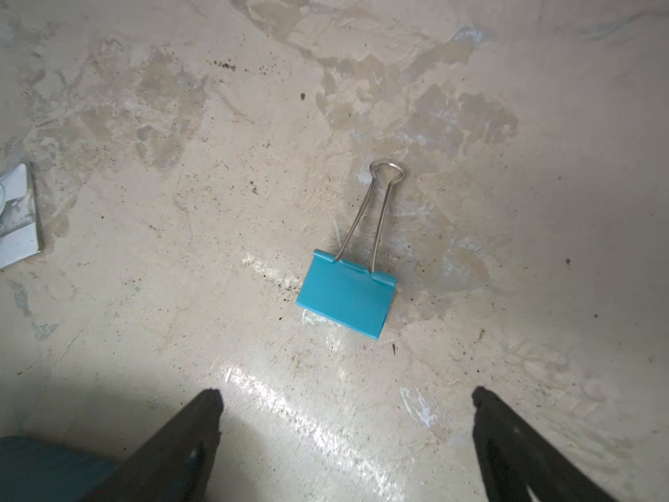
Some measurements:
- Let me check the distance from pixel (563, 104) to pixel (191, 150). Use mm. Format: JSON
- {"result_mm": 251}
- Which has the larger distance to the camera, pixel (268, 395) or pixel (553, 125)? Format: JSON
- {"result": "pixel (268, 395)"}
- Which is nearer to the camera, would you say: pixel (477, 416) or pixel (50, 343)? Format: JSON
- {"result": "pixel (477, 416)"}
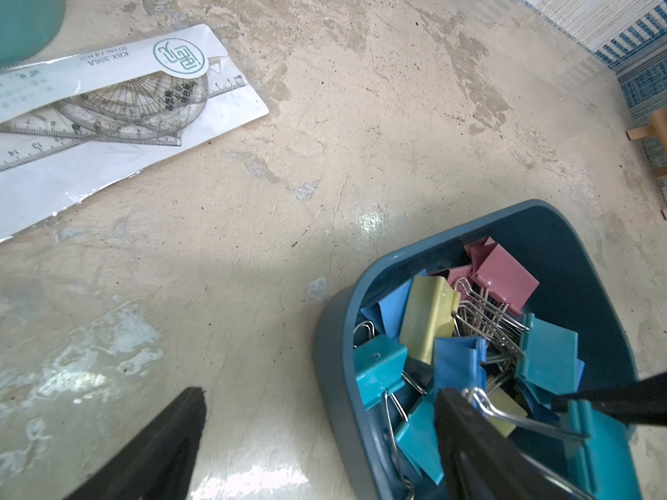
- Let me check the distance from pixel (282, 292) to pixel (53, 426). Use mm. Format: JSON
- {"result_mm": 115}
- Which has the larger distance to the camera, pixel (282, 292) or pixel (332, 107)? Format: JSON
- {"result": "pixel (332, 107)"}
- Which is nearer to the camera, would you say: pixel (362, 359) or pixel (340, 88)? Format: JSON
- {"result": "pixel (362, 359)"}
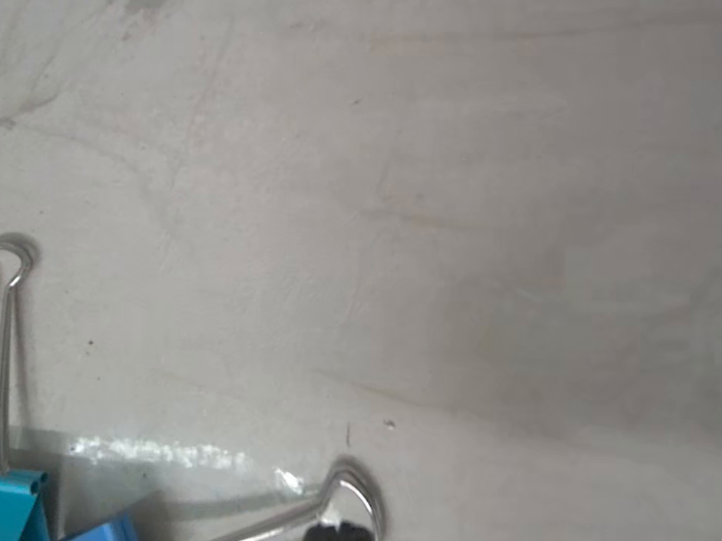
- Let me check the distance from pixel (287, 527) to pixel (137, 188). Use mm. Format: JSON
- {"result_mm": 104}
